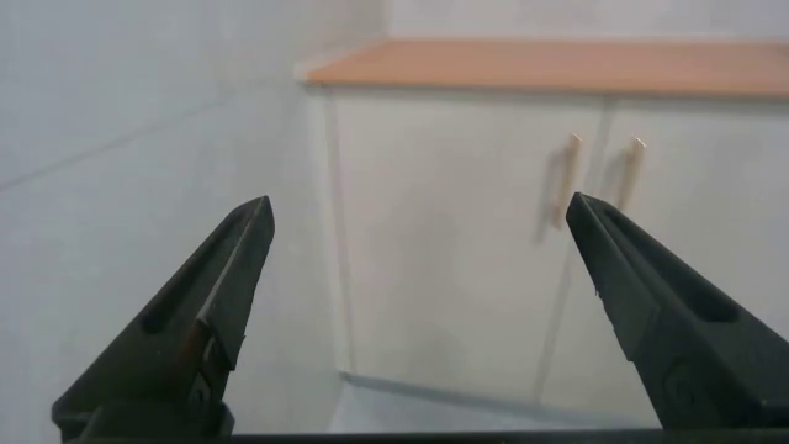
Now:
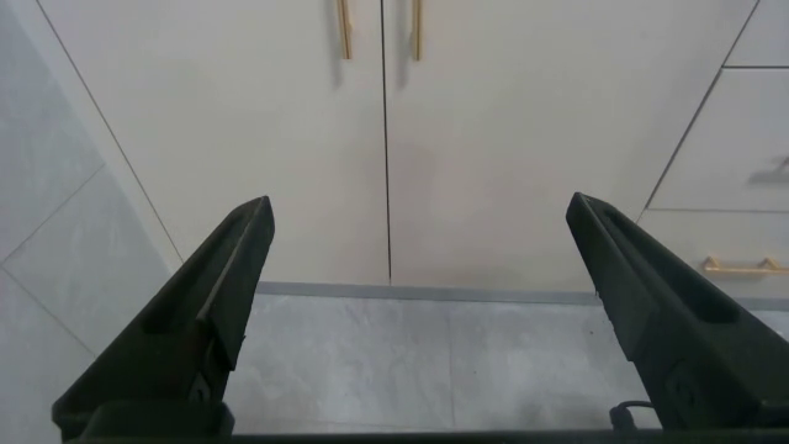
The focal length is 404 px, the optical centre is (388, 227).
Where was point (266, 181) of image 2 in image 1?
[452, 308]
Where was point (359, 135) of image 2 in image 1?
[543, 282]
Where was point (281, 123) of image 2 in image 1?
[482, 267]
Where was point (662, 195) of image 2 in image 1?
out of view
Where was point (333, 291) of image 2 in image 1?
[465, 403]
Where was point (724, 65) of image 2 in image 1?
out of view
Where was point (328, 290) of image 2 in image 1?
[461, 401]
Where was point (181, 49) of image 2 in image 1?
[426, 211]
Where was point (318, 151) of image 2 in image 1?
[505, 290]
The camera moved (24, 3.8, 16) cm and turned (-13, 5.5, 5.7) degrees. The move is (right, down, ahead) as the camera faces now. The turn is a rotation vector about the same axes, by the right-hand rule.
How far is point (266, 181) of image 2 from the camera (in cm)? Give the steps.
Same point in image 1: (452, 308)
Lens distortion: small
Corrected for the turn = (452, 308) rotated by (13, -5.5, -5.7) degrees = (415, 210)
Shift in x = 415 - 266 = 149 px
Pixels from centre = 415 - 388 = 27 px
Depth = (focal length × move right - pixels from centre × move ahead) / shift = (404 × 24 - 27 × 16) / 149 = (9696 - 432) / 149 = 9264 / 149 = 62.2 cm
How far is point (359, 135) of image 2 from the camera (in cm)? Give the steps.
Same point in image 1: (543, 282)
Lens distortion: small
Corrected for the turn = (543, 282) rotated by (13, -5.5, -5.7) degrees = (500, 176)
Shift in x = 500 - 359 = 141 px
Pixels from centre = 500 - 388 = 112 px
Depth = (focal length × move right - pixels from centre × move ahead) / shift = (404 × 24 - 112 × 16) / 141 = (9696 - 1792) / 141 = 7904 / 141 = 56.1 cm
